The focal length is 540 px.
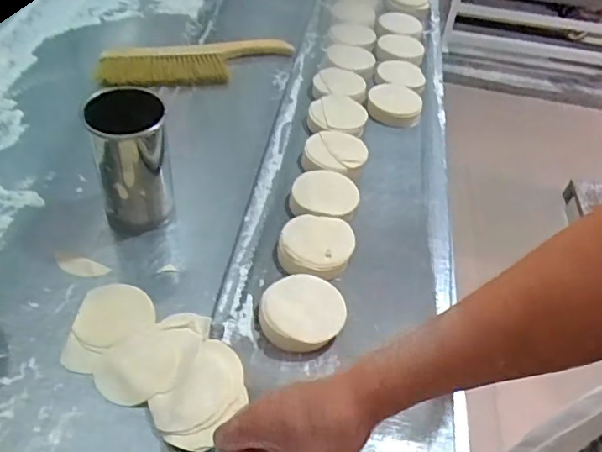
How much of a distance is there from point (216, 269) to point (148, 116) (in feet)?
0.679

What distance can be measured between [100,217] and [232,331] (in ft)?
0.799

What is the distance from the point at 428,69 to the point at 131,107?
58.6 centimetres

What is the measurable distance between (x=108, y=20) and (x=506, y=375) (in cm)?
92.1

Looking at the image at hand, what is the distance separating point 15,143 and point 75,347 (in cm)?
35.2

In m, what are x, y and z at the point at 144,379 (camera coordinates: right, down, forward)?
(-0.158, 0.155, 0.545)

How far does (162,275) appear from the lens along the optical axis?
2.136 ft

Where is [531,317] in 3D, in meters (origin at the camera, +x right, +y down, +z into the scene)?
(0.163, 0.065, 0.380)

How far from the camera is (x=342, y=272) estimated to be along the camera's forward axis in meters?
0.639

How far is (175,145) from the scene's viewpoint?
2.535 ft

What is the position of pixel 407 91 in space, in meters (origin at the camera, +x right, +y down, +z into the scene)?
(0.184, -0.232, 0.927)

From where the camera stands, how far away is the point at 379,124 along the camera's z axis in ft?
2.838

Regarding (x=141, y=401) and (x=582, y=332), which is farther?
(x=141, y=401)

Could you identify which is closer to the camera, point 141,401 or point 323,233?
point 141,401

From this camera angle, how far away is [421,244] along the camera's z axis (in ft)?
2.319

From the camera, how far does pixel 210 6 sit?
1.091 metres

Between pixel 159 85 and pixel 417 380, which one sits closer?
pixel 417 380

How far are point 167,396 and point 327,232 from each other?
0.264 m

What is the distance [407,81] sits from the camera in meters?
0.945

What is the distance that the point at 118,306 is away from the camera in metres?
0.606

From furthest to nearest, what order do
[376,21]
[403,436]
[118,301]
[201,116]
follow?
[376,21] > [201,116] > [118,301] > [403,436]

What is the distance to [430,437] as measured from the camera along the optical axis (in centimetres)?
53.1

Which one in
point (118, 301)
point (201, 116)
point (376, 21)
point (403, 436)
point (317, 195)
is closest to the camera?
point (403, 436)
